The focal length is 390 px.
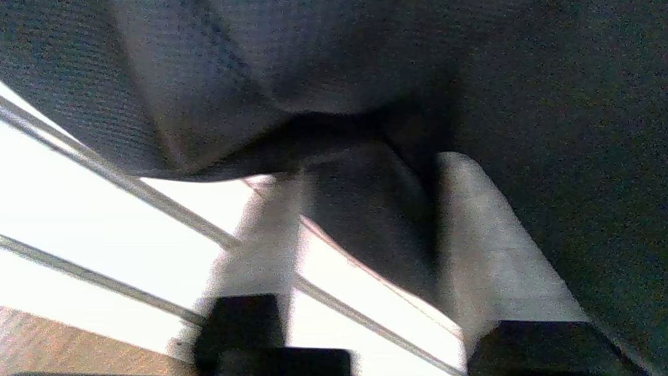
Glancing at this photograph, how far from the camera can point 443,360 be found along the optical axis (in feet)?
0.933

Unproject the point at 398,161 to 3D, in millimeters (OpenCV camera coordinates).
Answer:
(25, -10, 146)

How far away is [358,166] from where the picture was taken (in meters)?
0.146

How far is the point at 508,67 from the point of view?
129mm

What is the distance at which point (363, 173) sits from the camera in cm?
14.9

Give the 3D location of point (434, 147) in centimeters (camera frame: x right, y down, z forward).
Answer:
(3.8, -1.5, 14.5)

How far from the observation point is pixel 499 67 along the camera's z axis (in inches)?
5.07

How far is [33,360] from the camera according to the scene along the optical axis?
232mm

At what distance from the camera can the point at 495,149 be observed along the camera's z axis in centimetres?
14.6

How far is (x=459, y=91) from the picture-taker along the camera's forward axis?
0.432 ft

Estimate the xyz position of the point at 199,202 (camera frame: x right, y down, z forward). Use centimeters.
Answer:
(-5.5, 0.6, 16.0)

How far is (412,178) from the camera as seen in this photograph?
15.1 centimetres
